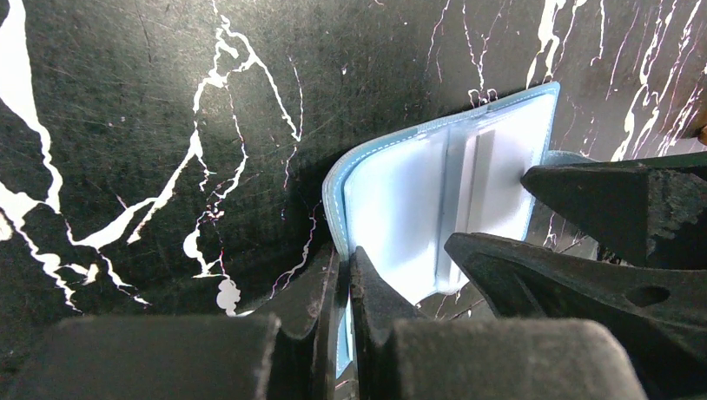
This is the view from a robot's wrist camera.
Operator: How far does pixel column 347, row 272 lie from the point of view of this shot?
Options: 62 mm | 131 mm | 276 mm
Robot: 131 mm
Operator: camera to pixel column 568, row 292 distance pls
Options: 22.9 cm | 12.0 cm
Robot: 12.0 cm
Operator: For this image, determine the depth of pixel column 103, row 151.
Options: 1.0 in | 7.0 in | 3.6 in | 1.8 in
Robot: 3.6 in
